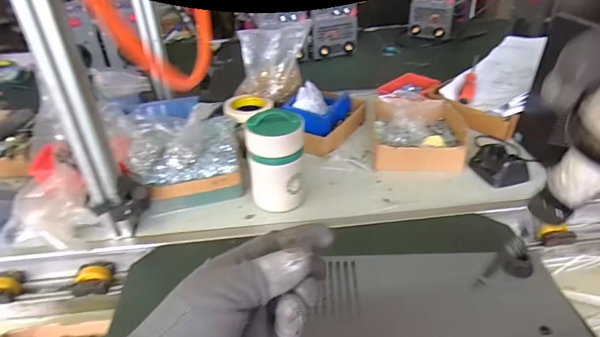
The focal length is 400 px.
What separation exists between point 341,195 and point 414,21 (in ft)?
3.42

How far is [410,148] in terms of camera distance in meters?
0.78

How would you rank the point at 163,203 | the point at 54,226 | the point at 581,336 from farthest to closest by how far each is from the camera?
the point at 163,203 > the point at 54,226 > the point at 581,336

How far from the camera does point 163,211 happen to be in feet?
2.30

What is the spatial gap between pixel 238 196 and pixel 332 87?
2.602 feet

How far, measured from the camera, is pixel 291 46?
3.043 feet

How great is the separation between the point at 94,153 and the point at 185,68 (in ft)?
4.11

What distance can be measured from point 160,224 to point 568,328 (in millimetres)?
599

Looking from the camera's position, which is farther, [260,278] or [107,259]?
[107,259]

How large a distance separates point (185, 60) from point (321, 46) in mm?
688

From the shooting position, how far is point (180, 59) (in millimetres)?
1720

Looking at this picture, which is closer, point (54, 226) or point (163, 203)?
point (54, 226)

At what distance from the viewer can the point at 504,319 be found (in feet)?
1.06

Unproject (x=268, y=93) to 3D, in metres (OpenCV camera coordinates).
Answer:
(-0.073, -0.177, 0.942)

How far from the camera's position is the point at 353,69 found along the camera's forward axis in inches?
56.28

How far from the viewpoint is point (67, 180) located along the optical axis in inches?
24.32

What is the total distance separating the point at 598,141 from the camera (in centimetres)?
15.7

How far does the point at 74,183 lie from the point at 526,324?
623 millimetres

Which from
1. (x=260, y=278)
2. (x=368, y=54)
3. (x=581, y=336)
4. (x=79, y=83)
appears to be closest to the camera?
(x=260, y=278)

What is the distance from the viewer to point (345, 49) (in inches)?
54.38

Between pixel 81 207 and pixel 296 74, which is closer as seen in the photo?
pixel 81 207

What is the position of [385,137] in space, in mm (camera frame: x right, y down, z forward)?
(184, -66, 867)

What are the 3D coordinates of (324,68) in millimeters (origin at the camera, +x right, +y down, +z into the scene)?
(83, -346, 1384)
